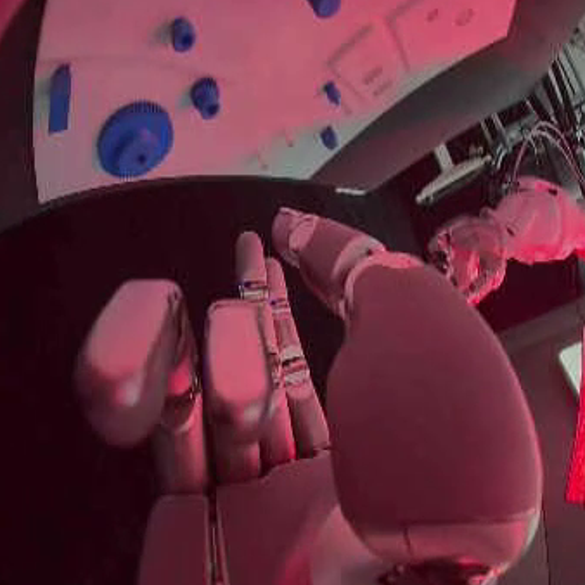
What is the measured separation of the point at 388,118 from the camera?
32.5 centimetres

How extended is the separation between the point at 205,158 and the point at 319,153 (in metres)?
0.19

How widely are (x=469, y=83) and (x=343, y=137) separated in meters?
0.25

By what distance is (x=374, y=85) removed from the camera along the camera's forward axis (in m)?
0.23

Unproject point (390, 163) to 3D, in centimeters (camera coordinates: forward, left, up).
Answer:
(54.0, -24.2, 27.4)

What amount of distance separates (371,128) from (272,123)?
0.19m

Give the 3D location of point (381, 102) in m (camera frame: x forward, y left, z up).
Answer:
(0.277, -0.116, 0.218)

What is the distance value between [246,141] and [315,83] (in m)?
0.09

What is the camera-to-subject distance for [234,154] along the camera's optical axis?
251 mm

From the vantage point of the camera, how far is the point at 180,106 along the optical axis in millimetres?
157

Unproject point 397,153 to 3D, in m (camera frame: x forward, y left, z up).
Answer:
(0.490, -0.239, 0.274)

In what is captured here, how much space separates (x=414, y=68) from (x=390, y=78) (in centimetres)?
3.9

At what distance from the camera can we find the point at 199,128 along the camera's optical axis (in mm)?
190

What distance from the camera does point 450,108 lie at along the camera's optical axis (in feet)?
1.14

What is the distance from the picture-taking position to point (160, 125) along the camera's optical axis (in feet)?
0.49

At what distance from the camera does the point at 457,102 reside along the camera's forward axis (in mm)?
334

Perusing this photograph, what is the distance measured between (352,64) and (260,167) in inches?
6.19

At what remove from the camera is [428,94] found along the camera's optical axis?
0.28m
